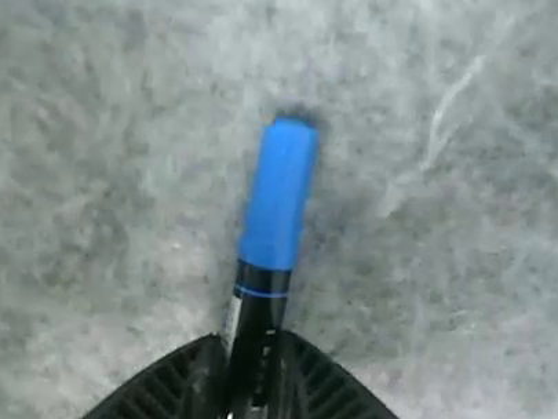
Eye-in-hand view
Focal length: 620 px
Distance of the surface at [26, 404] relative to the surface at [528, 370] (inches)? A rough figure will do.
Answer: 4 inches
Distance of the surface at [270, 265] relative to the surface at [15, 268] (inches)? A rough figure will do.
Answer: 2 inches
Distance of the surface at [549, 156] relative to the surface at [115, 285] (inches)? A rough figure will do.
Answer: 3 inches
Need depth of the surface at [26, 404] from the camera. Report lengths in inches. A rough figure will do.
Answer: 5 inches
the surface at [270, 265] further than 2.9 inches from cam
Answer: Yes
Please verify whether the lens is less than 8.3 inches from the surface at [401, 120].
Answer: Yes
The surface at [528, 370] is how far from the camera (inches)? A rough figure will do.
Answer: 5 inches
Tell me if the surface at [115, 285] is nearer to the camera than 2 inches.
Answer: No
